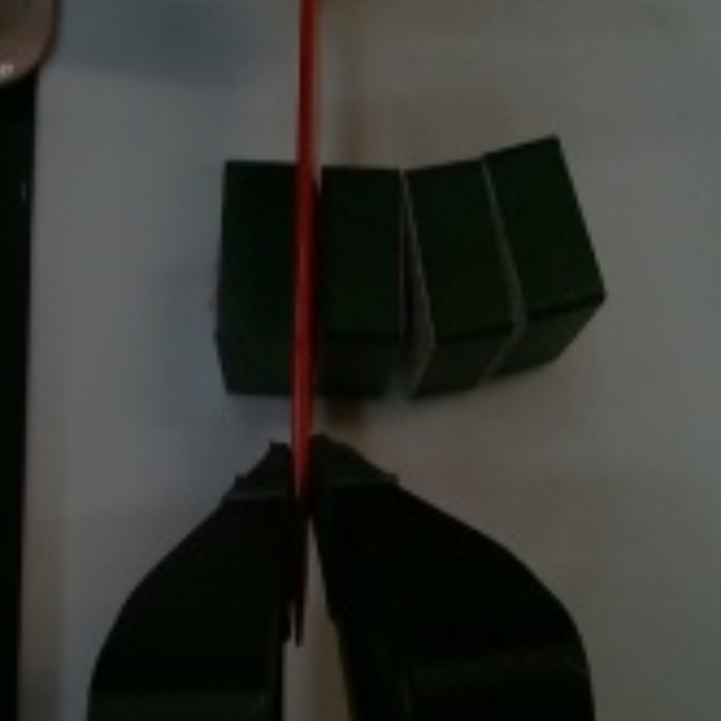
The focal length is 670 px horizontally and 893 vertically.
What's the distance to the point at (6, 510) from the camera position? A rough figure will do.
The camera is 18 cm from the point at (6, 510).
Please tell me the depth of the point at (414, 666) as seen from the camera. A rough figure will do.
That's 7 cm.
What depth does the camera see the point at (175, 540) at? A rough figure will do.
That's 18 cm.
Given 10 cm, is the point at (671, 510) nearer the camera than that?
no
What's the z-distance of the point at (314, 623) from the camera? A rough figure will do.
Approximately 18 cm.
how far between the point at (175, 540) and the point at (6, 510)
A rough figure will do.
5 cm
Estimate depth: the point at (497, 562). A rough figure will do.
Somewhere near 9 cm.
